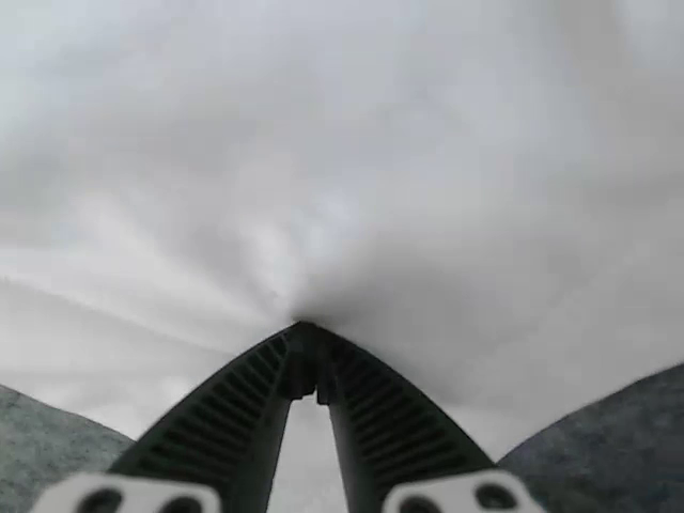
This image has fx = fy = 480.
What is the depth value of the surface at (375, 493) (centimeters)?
7.8 centimeters

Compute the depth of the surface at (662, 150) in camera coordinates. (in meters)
0.082 meters

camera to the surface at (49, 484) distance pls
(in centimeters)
17.0 centimeters

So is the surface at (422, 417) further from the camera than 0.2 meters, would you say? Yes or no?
no

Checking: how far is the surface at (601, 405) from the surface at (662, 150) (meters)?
0.064 meters

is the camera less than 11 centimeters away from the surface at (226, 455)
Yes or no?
yes

